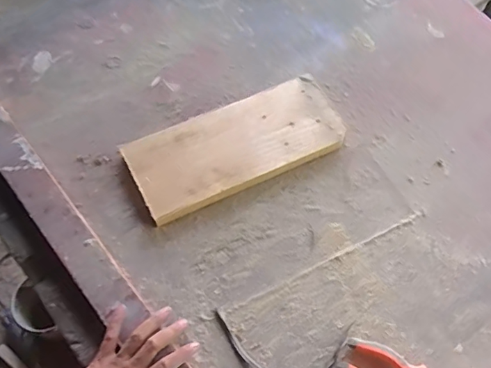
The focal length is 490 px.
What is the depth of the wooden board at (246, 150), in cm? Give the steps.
Opposite edges: (136, 186), (329, 102)
Physical size ~ 31.5 cm
Size in the image = sqrt((329 - 136)**2 + (186 - 102)**2) = 210 px
Distance from the camera = focal length * physical size / size in the image = 490 * 31.5 / 210 = 73.5 cm
